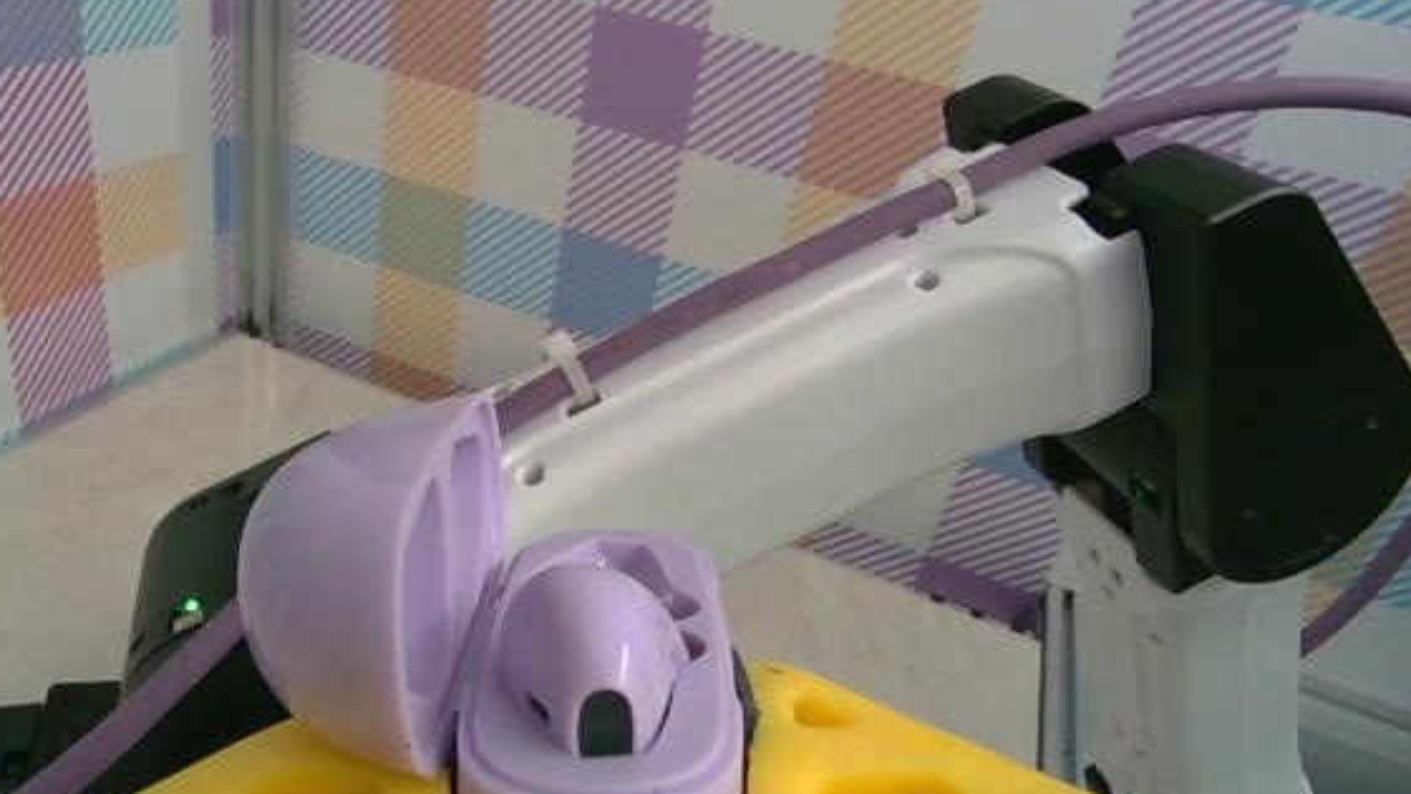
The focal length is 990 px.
To put the seated earbud at (593, 651) on the opposite side of the lid in the camera's view, should it be moved right or left?
Answer: left
To set a cup down right next to the lid, which side of the image should it go on, right or left?
Answer: left
